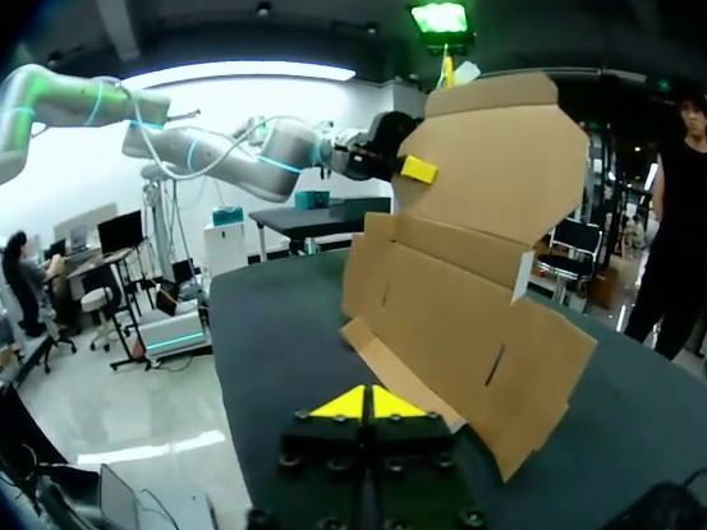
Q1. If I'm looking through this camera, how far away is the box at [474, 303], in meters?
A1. 0.228 meters.

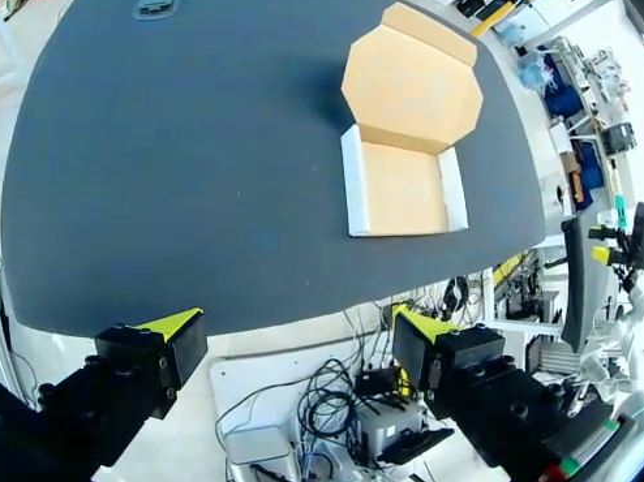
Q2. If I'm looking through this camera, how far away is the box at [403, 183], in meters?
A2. 0.397 meters.

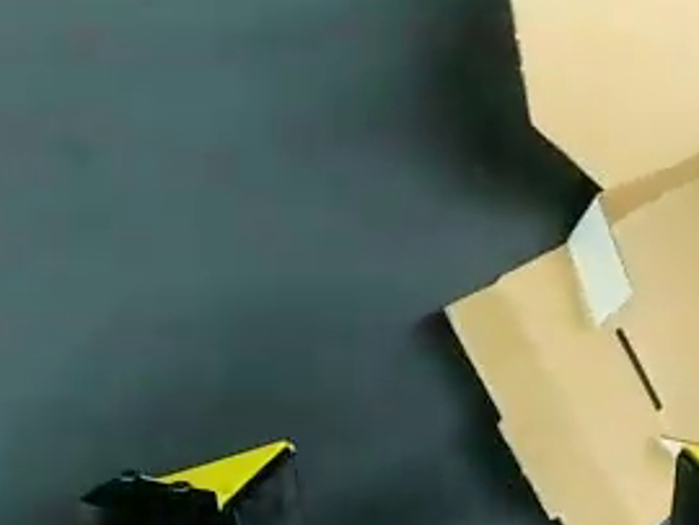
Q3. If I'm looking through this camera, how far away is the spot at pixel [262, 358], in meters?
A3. 0.212 meters.

